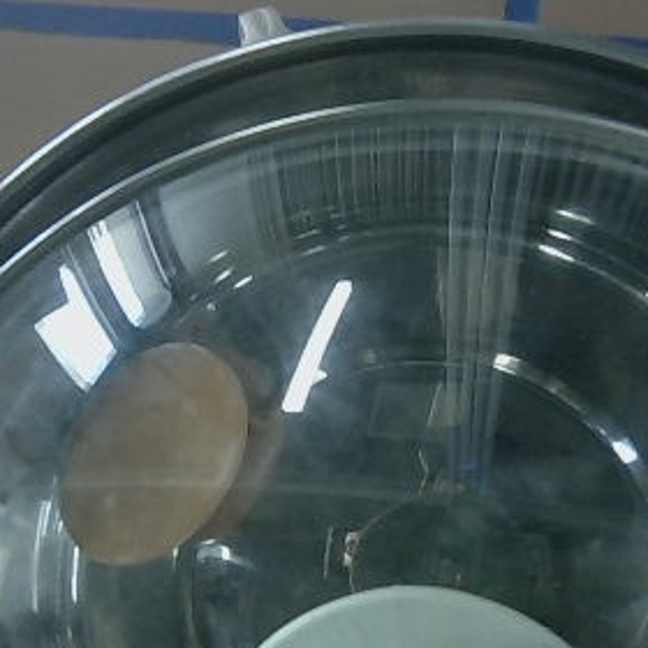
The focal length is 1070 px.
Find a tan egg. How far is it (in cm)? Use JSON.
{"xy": [156, 450], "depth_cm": 21.9}
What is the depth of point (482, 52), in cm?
19.1
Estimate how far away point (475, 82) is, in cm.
19.3
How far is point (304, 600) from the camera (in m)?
0.226
